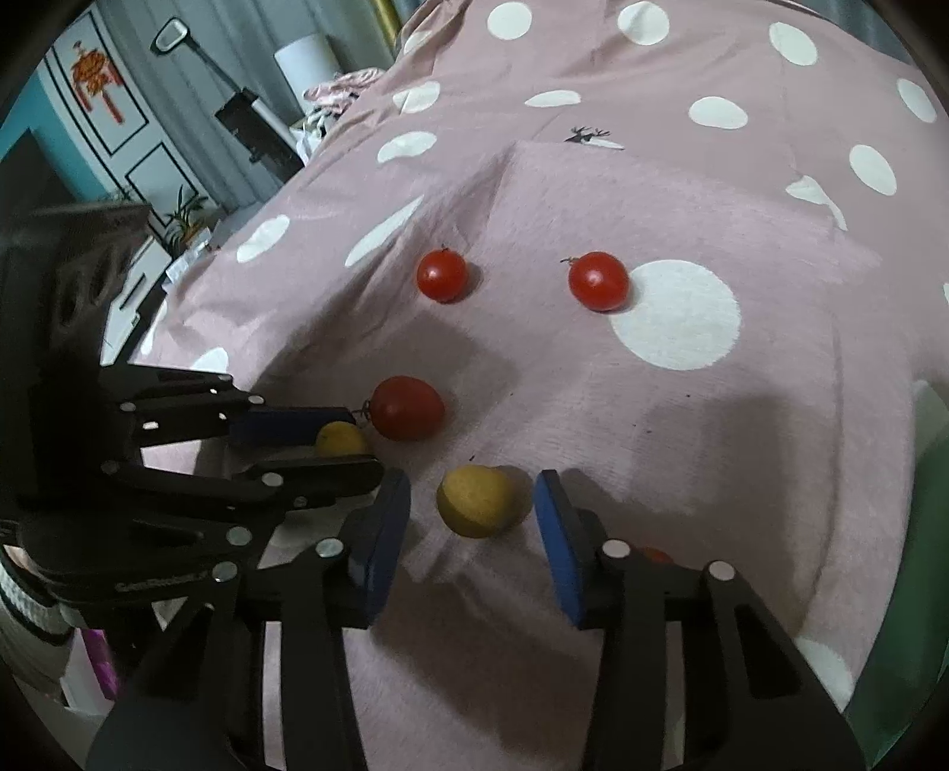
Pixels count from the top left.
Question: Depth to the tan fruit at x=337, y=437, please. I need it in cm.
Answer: It's about 14.3 centimetres away.

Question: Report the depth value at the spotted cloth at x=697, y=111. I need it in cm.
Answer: The camera is 25.1 centimetres from the spotted cloth at x=697, y=111.

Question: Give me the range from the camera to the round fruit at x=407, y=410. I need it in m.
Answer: Its depth is about 0.145 metres.

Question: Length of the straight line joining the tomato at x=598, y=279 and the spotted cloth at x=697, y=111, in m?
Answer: Approximately 0.325 metres.

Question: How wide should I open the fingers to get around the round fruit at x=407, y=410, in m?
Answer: I'd put it at 0.032 metres.

